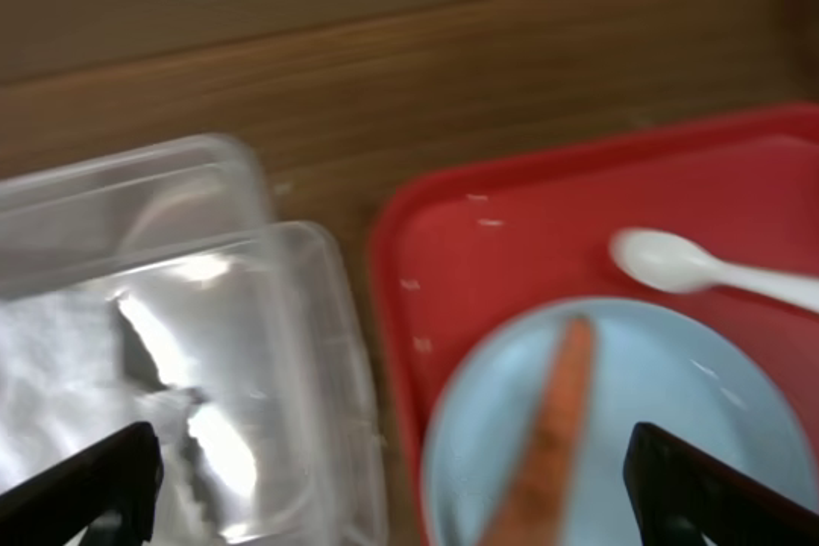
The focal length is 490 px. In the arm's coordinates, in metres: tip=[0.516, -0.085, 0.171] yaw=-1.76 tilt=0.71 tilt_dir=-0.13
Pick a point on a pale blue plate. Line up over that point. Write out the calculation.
Pale blue plate: pixel (677, 379)
Spot straight below the gripper: (410, 418)
Offset right in the image ~ 0.141 m
Offset up in the image ~ 0.021 m
Image right, in the arm's axes = (cos(yaw), sin(yaw)) = (cos(-1.76), sin(-1.76)) = (-0.188, -0.982)
Image up, in the arm's axes = (-sin(yaw), cos(yaw)) = (0.982, -0.188)
Move = offset right * image right + offset up * image up = 0.141 * (-0.188, -0.982) + 0.021 * (0.982, -0.188) = (-0.006, -0.142) m
New position = tip + move = (0.516, -0.085) + (-0.006, -0.142) = (0.510, -0.227) m
Distance to move = sqrt((-0.006)**2 + (-0.142)**2) = 0.142 m
Lined up already (within 0.02 m)? 0.142 >= 0.02, so no
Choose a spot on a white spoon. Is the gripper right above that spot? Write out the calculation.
White spoon: pixel (663, 260)
Spot straight below the gripper: (410, 418)
Offset right in the image ~ 0.138 m
Offset up in the image ~ 0.084 m
Image right, in the arm's axes = (cos(yaw), sin(yaw)) = (cos(-1.76), sin(-1.76)) = (-0.188, -0.982)
Image up, in the arm's axes = (-sin(yaw), cos(yaw)) = (0.982, -0.188)
Move = offset right * image right + offset up * image up = 0.138 * (-0.188, -0.982) + 0.084 * (0.982, -0.188) = (0.057, -0.151) m
New position = tip + move = (0.516, -0.085) + (0.057, -0.151) = (0.573, -0.236) m
Distance to move = sqrt(0.057**2 + (-0.151)**2) = 0.161 m
Lined up (within 0.02 m)? 0.161 >= 0.02, so no
